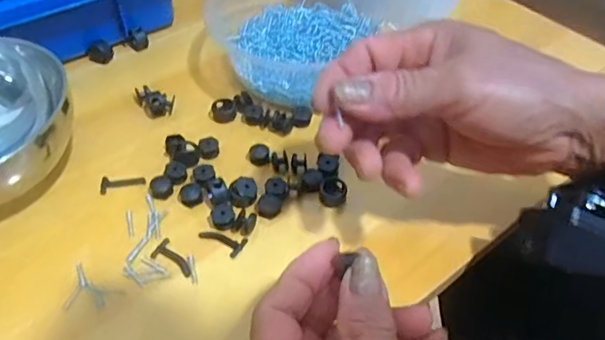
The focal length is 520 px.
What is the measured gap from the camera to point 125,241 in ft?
0.977

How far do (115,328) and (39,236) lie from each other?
0.080 meters

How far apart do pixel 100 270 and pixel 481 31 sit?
23.0cm

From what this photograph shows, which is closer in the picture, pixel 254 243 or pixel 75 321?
pixel 75 321

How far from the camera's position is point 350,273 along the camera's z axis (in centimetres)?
21.3

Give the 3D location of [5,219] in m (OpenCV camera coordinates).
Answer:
(-0.177, 0.030, 0.309)

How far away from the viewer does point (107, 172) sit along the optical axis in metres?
0.335

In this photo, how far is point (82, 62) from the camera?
0.411 m

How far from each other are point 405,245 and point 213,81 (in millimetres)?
194

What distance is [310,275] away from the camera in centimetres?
22.0

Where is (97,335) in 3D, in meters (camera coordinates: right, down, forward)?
(-0.103, 0.084, 0.261)

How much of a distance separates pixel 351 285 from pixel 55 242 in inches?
7.22

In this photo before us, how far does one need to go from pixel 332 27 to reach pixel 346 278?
0.835 feet

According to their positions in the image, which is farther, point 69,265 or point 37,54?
point 37,54

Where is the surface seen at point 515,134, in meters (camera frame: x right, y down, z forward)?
(0.092, -0.015, 0.223)

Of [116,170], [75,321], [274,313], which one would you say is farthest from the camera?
[116,170]

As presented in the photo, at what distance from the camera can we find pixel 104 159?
0.344 meters

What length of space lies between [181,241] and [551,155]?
0.198 meters

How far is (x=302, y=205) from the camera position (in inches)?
12.43

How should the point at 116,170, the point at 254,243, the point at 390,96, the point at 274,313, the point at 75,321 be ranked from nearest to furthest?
the point at 274,313 → the point at 390,96 → the point at 75,321 → the point at 254,243 → the point at 116,170

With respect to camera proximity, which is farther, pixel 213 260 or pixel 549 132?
pixel 213 260

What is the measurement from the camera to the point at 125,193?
1.057ft

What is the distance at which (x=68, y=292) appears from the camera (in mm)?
277
